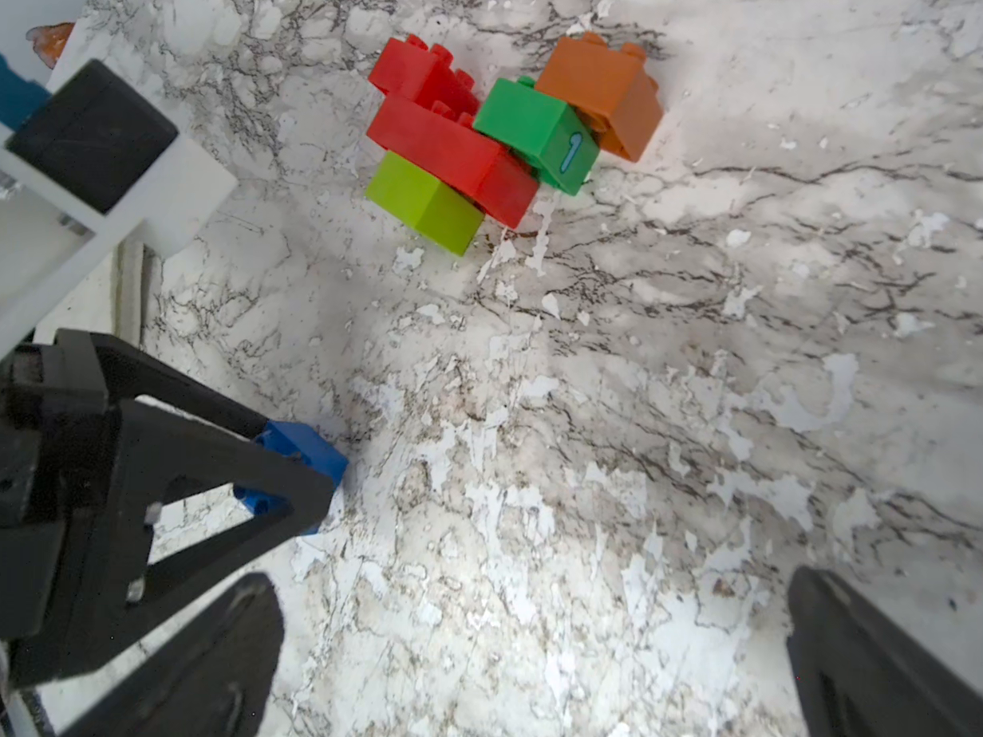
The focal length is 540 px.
**Suppose someone rolled the orange brick at (600, 80) directly at the lime green brick at (408, 193). Would it head toward the left or right of the photo?**
Left

**After swapping the lime green brick at (408, 193) with the orange brick at (600, 80), is the orange brick at (600, 80) on the right or left side of the lime green brick at (408, 193), as seen by the camera?**
Left

